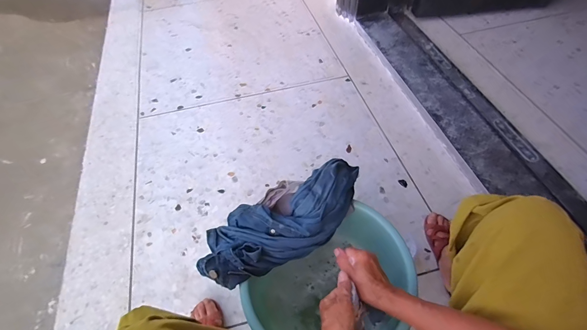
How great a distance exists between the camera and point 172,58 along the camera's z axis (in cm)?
144.3

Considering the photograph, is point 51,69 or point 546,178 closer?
point 546,178

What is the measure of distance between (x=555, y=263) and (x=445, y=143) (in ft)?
2.464

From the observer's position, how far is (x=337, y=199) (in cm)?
57.4

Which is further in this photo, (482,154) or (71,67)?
(71,67)

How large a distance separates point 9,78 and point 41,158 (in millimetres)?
724

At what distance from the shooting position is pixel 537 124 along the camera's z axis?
3.745 feet

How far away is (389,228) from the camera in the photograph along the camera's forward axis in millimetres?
600

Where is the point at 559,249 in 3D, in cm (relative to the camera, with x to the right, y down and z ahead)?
(34.4, 11.0, 38.2)

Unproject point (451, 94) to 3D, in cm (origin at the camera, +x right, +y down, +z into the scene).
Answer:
(62.8, -28.1, 117.5)

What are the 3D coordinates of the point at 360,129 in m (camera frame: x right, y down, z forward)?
(0.256, -0.134, 1.128)

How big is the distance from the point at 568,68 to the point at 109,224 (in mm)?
1922

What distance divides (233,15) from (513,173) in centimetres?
151.2

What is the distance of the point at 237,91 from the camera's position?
1289 mm

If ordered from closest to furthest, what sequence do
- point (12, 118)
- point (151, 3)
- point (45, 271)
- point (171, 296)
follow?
1. point (171, 296)
2. point (45, 271)
3. point (12, 118)
4. point (151, 3)

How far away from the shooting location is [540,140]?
108.6cm

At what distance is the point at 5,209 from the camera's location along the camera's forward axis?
1072mm

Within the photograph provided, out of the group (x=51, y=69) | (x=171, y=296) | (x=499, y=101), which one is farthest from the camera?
(x=51, y=69)

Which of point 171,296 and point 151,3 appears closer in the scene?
point 171,296

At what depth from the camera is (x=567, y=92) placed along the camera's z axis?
1219 millimetres

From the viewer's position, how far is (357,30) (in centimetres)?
150.1

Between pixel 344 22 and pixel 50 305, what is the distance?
168.6 cm

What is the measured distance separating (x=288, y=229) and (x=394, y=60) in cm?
104.4
